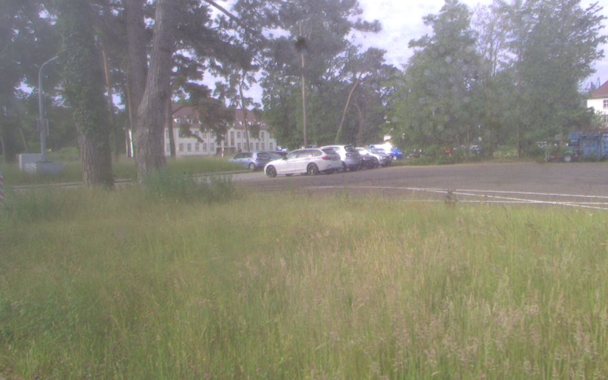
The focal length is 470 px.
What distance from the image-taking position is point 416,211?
21.6 ft

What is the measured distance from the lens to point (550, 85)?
2422cm

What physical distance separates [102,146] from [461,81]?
895 inches

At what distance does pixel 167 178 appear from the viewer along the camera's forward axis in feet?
32.9

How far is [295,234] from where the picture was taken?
20.1ft

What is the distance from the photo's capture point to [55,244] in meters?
6.40

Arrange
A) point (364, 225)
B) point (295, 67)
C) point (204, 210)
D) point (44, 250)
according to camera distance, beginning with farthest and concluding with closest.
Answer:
point (295, 67)
point (204, 210)
point (44, 250)
point (364, 225)

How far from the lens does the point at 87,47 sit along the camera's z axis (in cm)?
1247

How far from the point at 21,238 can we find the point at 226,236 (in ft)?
9.76

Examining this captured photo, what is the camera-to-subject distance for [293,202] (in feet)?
29.2

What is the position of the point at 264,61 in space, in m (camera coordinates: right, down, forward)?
(-1.52, -4.79, 18.12)

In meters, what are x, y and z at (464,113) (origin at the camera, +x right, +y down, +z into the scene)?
(9.58, -4.39, 26.68)

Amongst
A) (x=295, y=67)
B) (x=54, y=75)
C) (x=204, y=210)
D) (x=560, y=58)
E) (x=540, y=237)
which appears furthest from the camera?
(x=54, y=75)

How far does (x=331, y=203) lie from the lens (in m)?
9.12

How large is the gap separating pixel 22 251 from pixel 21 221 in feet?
7.31

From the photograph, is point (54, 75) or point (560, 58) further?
point (54, 75)

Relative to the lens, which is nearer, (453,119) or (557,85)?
(557,85)

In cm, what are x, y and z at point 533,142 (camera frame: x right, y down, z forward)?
(1374, -268, 2639)

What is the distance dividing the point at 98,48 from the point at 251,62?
532 cm

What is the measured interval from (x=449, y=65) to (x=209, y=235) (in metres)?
24.8

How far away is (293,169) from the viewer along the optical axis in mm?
25489

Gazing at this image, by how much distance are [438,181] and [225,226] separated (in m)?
9.02
